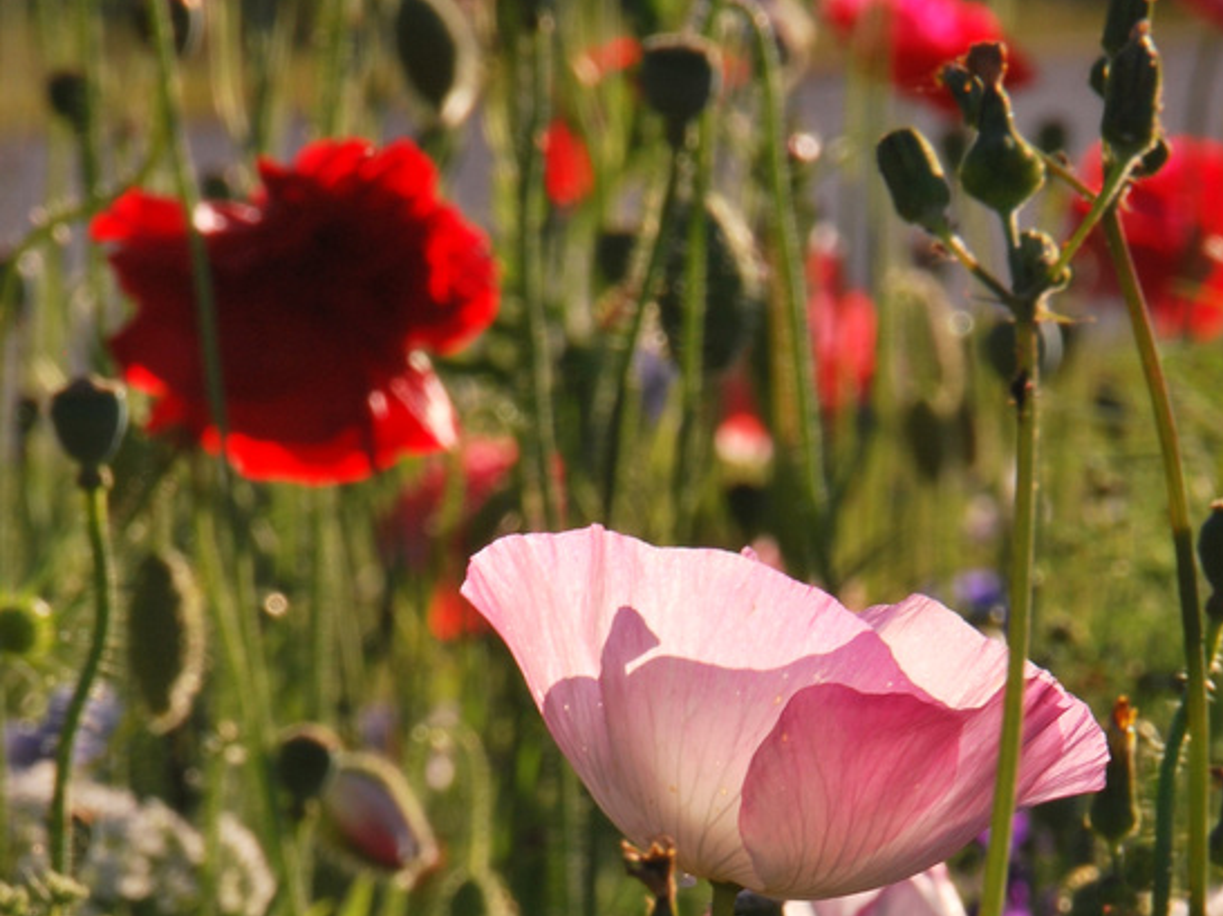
What is the maximum extent of the pink poppy flower at 769,711?
A. 6.2 cm
B. 12.5 cm
Answer: A
What depth does the camera see the pink poppy flower at 769,711 at?
A. 215.3 cm
B. 36.9 cm
C. 119.6 cm
D. 66.4 cm
Answer: B
How far would I have to move to get from the red poppy flower at 305,312 to the pink poppy flower at 769,711 in a straight line?
A. 27.2 cm
B. 59.8 cm
Answer: A
Would a 2.7 cm slot accommodate the red poppy flower at 305,312 widthwise?
A. No
B. Yes
Answer: A
